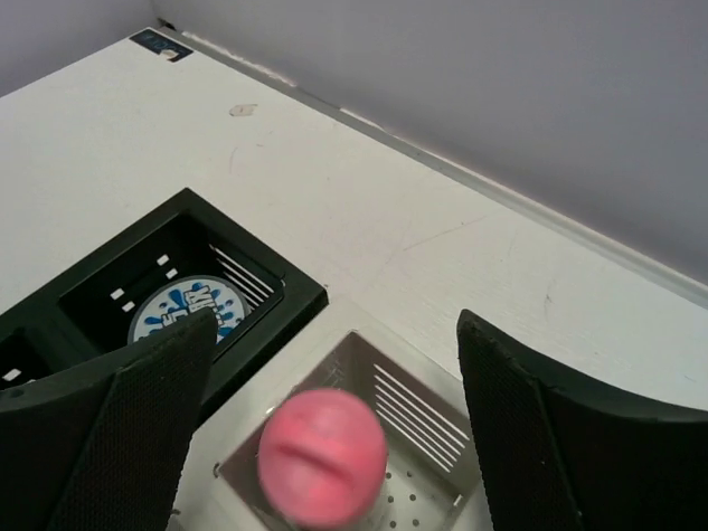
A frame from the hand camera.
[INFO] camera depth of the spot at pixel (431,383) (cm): 17.0
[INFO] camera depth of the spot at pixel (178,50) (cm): 58.9
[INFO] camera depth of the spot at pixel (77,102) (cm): 52.8
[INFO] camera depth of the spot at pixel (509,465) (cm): 10.0
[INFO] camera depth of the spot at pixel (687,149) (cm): 30.1
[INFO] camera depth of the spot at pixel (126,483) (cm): 9.2
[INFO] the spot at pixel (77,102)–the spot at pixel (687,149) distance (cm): 62.1
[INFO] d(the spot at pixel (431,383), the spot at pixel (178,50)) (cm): 59.9
